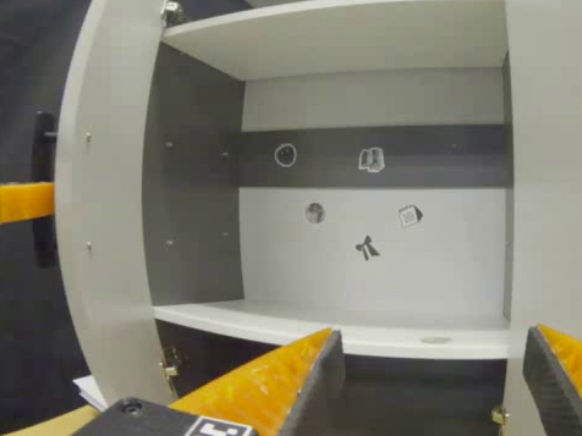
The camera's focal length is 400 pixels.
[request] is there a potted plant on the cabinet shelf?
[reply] no, there isn't
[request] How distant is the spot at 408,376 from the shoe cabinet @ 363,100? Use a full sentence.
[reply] The 3D distance between the shoe cabinet @ 363,100 and the spot at 408,376 comes to 513mm.
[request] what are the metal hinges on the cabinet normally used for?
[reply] letting the doors swing open and shut
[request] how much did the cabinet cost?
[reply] can't tell from the photo
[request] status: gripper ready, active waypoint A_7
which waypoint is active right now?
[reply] the active waypoint is A_7.
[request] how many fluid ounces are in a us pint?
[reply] there are 16 us fluid ounces in a us pint.
